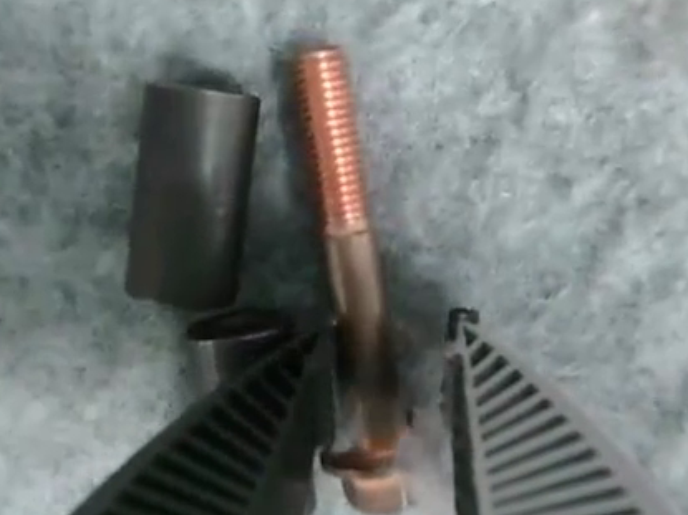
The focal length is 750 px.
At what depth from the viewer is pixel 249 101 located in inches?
4.51

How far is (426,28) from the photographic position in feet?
0.397

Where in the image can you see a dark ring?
(236,327)

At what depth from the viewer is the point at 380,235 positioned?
0.126 metres

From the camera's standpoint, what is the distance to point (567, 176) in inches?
4.85

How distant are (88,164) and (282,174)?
3.3cm

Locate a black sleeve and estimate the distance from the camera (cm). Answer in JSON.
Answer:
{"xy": [191, 191], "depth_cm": 11.4}

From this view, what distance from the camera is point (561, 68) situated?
121mm

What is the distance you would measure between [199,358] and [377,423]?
0.098 feet

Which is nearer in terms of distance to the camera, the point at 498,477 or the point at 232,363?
the point at 498,477

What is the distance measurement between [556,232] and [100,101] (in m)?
0.079

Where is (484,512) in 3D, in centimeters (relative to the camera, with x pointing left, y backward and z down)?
(-1.6, -8.7, 2.9)

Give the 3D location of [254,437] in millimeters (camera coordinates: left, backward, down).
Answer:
(12, -103, 25)

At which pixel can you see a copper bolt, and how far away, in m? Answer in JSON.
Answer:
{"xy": [340, 197], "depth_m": 0.119}

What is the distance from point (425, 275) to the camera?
0.127m

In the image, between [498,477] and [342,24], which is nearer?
[498,477]

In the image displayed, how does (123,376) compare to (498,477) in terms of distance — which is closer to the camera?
(498,477)

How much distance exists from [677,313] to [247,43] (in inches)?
3.35

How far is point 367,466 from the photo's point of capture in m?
0.118

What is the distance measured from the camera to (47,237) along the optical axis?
129 millimetres
